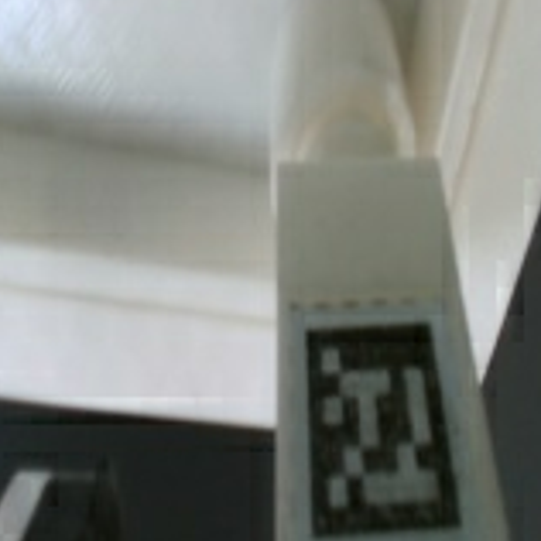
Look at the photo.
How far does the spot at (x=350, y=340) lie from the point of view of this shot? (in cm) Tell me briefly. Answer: The range from the camera to the spot at (x=350, y=340) is 8.6 centimeters.
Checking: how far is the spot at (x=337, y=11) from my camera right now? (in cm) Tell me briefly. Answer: From the viewpoint of this photo, the spot at (x=337, y=11) is 12.3 centimeters away.
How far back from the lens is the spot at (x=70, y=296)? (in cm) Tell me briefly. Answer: The spot at (x=70, y=296) sits 13.0 centimeters from the camera.
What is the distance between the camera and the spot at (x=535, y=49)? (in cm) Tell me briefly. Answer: The spot at (x=535, y=49) sits 10.7 centimeters from the camera.
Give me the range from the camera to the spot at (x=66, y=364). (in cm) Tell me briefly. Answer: The camera sees the spot at (x=66, y=364) at a depth of 13.7 centimeters.
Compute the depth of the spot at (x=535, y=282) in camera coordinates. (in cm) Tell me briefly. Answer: The estimated depth of the spot at (x=535, y=282) from the camera is 16.7 centimeters.
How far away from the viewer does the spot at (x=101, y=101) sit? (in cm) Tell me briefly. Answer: The range from the camera to the spot at (x=101, y=101) is 13.9 centimeters.
